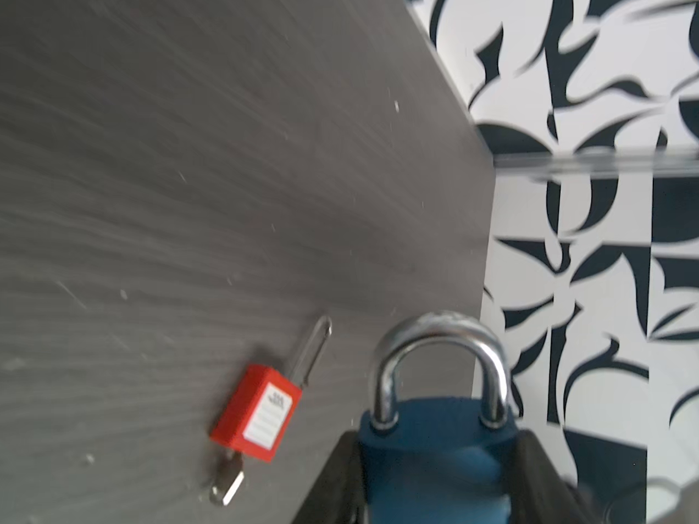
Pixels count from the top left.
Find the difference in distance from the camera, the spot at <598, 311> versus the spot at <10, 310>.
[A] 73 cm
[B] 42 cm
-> B
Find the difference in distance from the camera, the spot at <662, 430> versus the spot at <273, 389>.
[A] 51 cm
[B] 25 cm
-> B
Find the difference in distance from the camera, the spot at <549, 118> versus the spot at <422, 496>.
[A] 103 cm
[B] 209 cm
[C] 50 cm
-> C
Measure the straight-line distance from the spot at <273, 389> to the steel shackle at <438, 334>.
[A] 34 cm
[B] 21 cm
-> B
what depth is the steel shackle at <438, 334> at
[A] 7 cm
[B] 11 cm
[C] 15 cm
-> A
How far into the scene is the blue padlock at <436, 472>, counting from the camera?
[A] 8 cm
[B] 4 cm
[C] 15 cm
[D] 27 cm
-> A
